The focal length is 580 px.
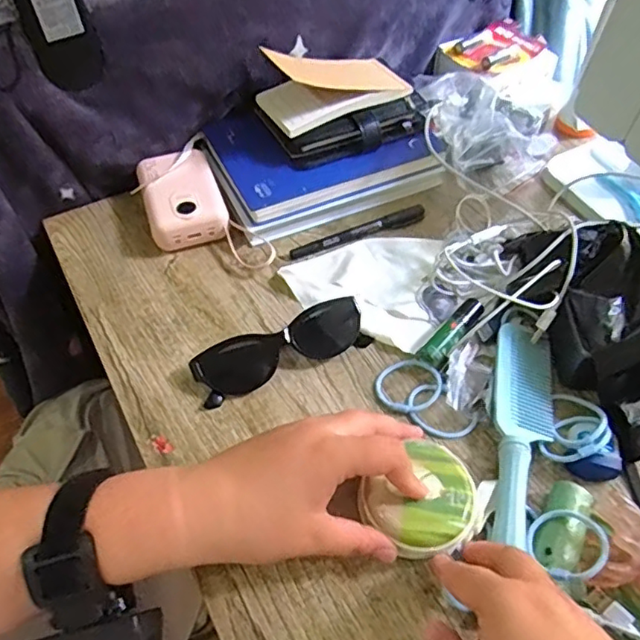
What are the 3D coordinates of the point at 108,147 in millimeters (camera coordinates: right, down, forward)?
(-195, -160, 544)

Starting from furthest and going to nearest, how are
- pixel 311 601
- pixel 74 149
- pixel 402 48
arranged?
pixel 402 48 > pixel 74 149 > pixel 311 601

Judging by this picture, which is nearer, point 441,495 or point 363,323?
point 441,495

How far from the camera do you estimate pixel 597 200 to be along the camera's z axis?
0.562 meters

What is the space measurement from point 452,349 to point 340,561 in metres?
0.177

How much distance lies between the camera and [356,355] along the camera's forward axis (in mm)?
466

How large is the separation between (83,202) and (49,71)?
0.424 ft

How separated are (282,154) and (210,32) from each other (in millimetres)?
122

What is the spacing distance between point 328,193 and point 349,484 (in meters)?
0.284

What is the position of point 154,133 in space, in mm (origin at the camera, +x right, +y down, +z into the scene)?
(-157, -177, 559)

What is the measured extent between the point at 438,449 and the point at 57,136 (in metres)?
0.414

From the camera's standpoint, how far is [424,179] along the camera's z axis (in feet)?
1.890

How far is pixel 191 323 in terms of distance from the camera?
0.490 m

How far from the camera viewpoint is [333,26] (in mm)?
581

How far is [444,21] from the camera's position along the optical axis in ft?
2.198

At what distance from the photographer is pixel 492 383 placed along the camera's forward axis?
427mm

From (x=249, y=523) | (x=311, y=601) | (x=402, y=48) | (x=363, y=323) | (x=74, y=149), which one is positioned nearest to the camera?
(x=249, y=523)

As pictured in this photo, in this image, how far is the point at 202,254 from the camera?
0.538m

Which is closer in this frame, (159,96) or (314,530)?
(314,530)

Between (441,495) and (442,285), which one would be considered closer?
(441,495)

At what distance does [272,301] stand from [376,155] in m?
0.179

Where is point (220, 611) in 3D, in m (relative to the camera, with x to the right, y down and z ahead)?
(-0.060, 0.176, 0.350)

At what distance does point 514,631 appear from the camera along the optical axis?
0.248m
